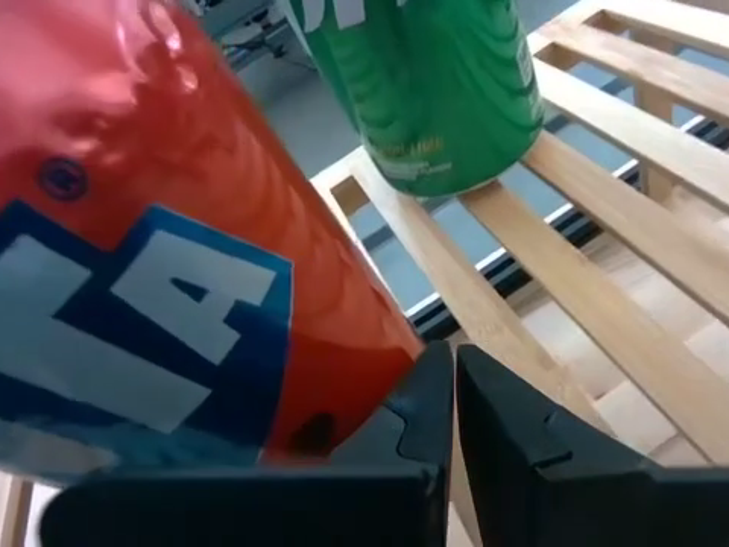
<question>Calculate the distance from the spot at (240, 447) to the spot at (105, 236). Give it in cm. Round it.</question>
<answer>It comes to 4 cm.</answer>
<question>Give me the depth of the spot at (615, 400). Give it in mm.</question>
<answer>Around 260 mm.</answer>
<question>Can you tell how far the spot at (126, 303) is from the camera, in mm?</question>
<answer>Depth: 71 mm.</answer>
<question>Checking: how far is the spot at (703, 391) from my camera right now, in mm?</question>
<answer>About 104 mm.</answer>
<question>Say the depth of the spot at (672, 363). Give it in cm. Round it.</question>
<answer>Around 11 cm.</answer>
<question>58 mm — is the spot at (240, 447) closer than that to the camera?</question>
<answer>Nope</answer>
